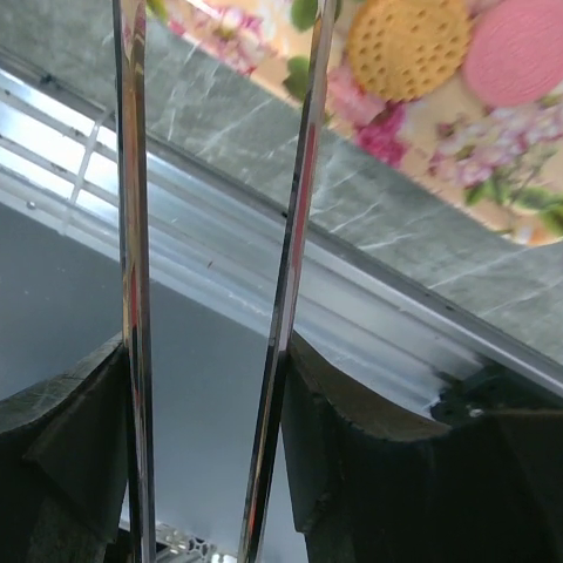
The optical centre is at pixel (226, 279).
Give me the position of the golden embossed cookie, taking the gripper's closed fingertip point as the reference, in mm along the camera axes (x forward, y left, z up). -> (41, -80, 116)
